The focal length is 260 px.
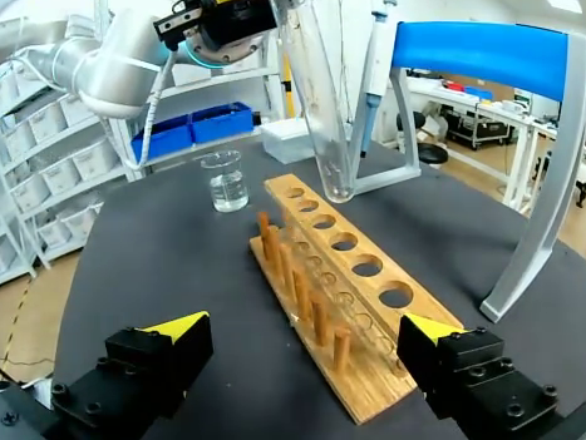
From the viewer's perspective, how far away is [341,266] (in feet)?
0.565

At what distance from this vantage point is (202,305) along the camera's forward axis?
0.263m

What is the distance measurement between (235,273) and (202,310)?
0.060 meters

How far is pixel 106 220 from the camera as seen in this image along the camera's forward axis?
0.457m

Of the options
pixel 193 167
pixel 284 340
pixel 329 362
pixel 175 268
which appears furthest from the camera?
pixel 193 167

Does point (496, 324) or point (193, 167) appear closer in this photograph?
point (496, 324)

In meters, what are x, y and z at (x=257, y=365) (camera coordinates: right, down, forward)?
(-0.031, 0.124, 0.201)

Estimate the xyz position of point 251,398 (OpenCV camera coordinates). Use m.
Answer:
(-0.035, 0.141, 0.175)

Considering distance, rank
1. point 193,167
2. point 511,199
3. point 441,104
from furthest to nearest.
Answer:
point 441,104
point 511,199
point 193,167

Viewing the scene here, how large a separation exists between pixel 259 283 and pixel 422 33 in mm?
353

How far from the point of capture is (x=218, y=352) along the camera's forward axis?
214mm

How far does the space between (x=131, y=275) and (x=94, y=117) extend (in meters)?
1.637

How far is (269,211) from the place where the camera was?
0.407 meters

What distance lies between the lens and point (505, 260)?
0.815 feet

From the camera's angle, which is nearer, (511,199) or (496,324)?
(496,324)

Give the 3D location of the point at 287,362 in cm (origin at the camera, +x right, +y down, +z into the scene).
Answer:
(-0.5, 12.0, 20.0)

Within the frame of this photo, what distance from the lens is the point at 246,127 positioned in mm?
1696

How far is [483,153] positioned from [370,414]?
10.906 ft

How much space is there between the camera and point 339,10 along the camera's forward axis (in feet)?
6.338

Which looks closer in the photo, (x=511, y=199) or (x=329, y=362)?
(x=329, y=362)

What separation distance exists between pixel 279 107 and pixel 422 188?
204.2 cm

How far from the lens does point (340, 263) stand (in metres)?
0.174

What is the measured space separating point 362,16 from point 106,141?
2.579 meters
